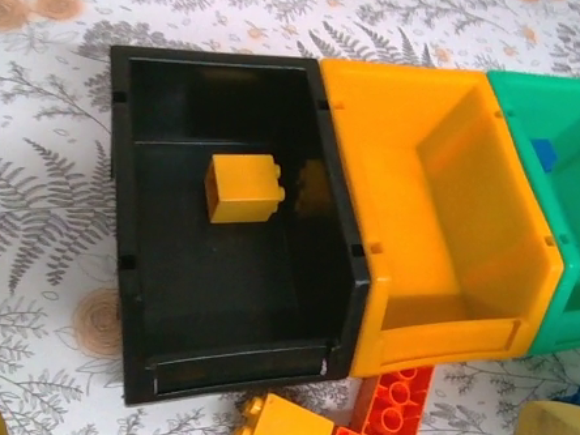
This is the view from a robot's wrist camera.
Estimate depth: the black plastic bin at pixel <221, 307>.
Around 0.301 m
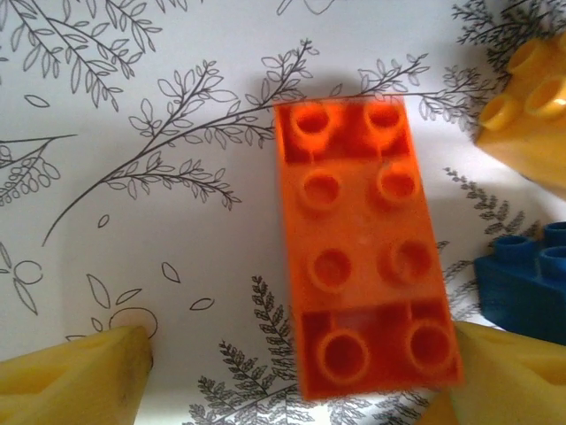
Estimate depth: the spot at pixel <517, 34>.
Around 0.097 m
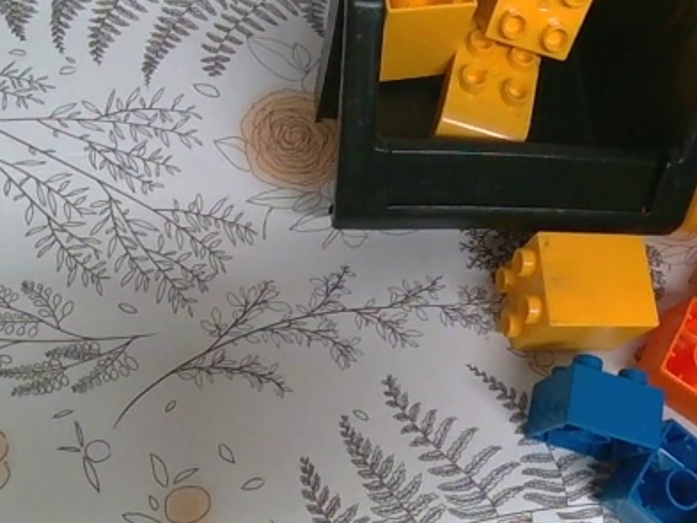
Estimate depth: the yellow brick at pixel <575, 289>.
Around 0.212 m
